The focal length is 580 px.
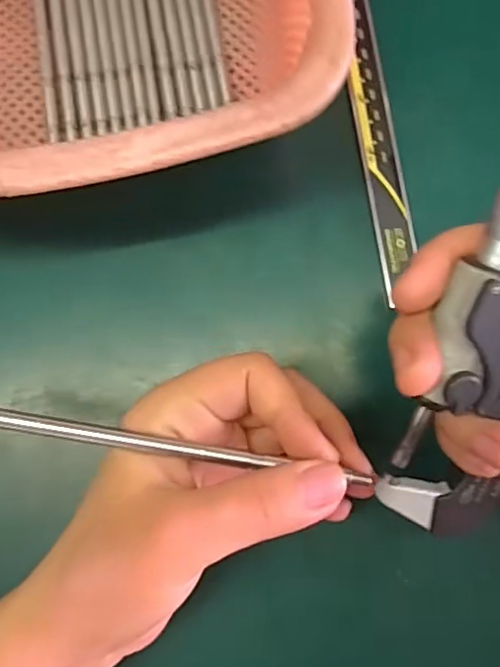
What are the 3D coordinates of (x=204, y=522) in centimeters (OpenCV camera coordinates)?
(-1.2, 5.3, 17.2)

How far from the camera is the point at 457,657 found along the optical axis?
0.251 meters

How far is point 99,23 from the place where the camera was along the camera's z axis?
268 mm

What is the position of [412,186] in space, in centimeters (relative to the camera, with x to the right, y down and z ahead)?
(7.3, -6.6, 24.9)

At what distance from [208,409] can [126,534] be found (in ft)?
0.146

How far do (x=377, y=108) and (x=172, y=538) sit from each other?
0.197 m

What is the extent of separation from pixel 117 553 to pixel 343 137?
190 millimetres

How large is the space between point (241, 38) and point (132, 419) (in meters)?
0.178

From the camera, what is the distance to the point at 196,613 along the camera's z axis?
0.845 ft

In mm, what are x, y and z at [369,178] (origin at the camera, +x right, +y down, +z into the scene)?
(54, -70, 253)

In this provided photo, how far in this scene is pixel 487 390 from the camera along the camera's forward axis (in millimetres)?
172

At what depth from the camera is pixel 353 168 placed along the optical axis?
0.256m

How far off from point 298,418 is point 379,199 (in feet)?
0.371

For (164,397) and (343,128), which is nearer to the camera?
(164,397)

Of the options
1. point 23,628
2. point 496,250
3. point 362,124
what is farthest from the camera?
point 362,124

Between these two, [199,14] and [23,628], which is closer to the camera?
[23,628]

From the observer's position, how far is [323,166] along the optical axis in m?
0.260

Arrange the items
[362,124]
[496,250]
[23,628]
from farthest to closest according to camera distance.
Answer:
[362,124]
[23,628]
[496,250]

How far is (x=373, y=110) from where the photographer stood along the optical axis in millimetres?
255

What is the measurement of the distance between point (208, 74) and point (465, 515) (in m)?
0.209

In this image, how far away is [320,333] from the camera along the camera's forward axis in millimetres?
253

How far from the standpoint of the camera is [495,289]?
15.8 centimetres
